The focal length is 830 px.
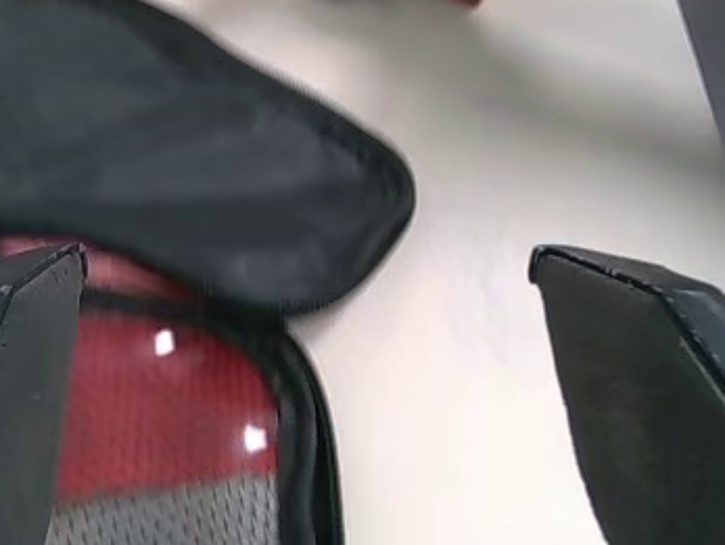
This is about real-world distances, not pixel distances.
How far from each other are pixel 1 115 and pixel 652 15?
0.330 metres

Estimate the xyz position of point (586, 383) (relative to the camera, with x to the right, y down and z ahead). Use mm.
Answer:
(25, 12, 98)

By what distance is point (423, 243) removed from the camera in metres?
0.287

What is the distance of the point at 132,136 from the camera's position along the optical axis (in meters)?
0.295

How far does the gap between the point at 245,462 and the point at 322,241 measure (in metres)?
0.083

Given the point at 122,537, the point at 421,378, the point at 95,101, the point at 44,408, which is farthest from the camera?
the point at 95,101

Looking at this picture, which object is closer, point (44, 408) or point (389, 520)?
point (44, 408)

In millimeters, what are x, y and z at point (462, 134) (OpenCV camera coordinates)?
(40, -56, 339)

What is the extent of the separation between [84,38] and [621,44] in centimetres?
25.7

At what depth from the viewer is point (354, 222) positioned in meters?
0.281

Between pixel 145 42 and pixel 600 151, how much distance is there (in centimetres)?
19.7

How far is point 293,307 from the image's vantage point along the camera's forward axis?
0.788 ft

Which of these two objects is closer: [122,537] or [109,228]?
[122,537]

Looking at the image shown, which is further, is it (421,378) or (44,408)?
(421,378)

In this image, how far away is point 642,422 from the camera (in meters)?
0.084

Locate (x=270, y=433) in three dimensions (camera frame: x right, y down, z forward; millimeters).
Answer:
(-25, 42, 221)

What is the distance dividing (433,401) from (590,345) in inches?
5.79

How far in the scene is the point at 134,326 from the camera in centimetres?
23.2

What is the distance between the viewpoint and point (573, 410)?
0.333ft

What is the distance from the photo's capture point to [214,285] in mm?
238

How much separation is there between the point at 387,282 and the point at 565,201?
0.281 ft

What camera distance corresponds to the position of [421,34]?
396 mm

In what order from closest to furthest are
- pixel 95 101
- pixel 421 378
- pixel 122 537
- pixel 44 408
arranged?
1. pixel 44 408
2. pixel 122 537
3. pixel 421 378
4. pixel 95 101
